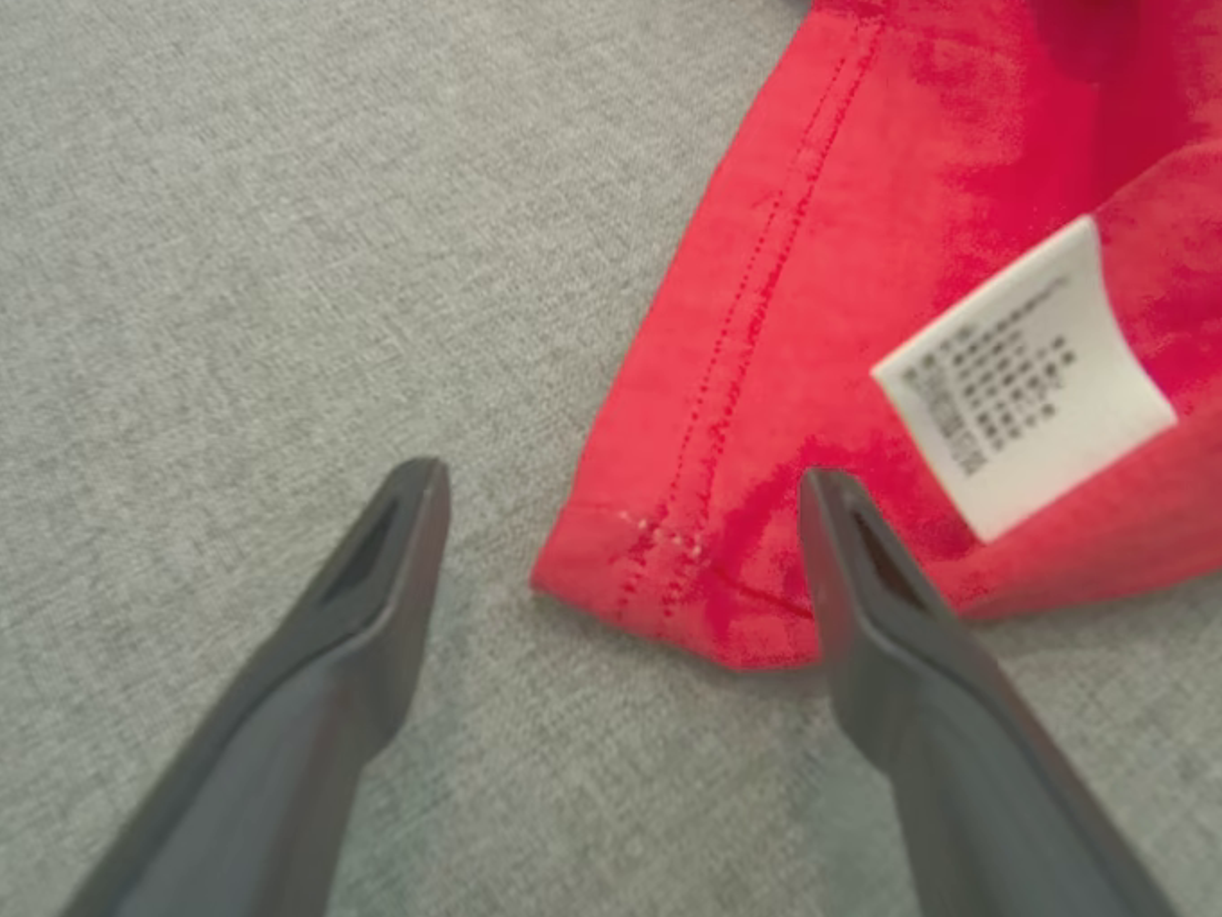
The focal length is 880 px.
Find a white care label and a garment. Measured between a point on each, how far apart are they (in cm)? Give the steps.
White care label: at (1021, 392), depth ≈ 9.8 cm
Garment: at (1213, 65), depth ≈ 12.3 cm
Gap across the image ≈ 6.4 cm
Depth gap = 12.3 - 9.8 = 2.5 cm
Distance = sqrt(gap across the image^2 + depth gap^2) = sqrt(6.4^2 + 2.5^2) = 6.9 cm
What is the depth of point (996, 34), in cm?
16.4
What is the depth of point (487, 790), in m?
0.106
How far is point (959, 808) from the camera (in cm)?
6.9
